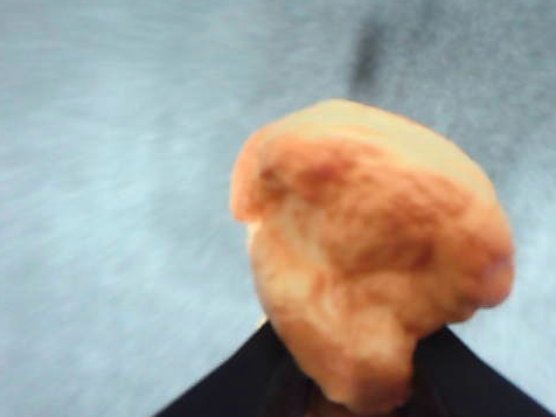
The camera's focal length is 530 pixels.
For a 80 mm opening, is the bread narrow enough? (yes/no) Yes.
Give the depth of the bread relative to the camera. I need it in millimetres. 79
